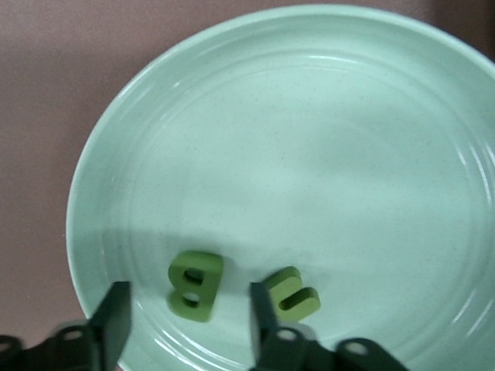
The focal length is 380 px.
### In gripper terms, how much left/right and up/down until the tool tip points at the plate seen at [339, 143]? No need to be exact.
Adjust 64 mm right and 75 mm up.

